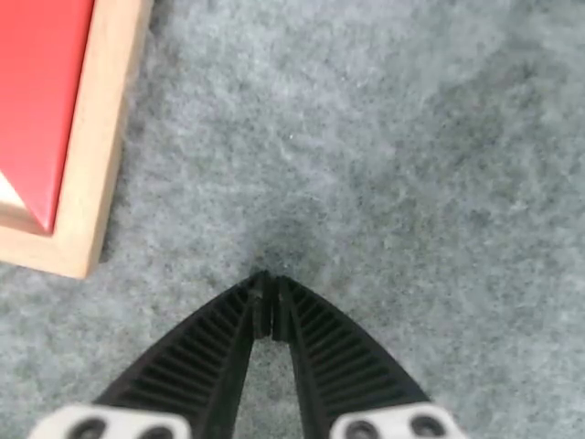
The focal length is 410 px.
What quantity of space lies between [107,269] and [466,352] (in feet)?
0.353

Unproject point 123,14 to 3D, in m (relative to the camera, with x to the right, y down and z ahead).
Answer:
(-0.040, -0.046, 0.092)

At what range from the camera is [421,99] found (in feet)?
0.352

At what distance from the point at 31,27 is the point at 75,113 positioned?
2.0 centimetres

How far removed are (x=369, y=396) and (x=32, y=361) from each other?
99mm

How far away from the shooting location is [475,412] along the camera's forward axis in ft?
0.429

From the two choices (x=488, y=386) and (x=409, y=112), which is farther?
(x=488, y=386)

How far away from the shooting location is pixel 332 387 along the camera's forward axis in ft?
0.275

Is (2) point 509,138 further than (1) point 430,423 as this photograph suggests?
Yes

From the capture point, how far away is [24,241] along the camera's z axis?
0.339 ft

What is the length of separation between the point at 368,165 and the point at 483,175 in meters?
0.032

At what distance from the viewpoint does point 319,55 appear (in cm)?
10.4

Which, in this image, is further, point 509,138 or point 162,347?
point 509,138

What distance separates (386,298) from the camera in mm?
120

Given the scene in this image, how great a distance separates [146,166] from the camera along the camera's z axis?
0.355ft

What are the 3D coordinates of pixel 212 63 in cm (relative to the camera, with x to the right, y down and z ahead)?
(-2.2, -3.9, 10.3)

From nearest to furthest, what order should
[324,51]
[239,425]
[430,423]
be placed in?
[430,423] < [324,51] < [239,425]

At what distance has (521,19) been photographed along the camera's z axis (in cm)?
10.4

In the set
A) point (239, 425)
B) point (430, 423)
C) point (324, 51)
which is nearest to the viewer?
point (430, 423)

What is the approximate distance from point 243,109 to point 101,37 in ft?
0.116

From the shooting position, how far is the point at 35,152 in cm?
9.8

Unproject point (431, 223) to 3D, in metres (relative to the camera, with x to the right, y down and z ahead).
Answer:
(0.036, 0.001, 0.115)
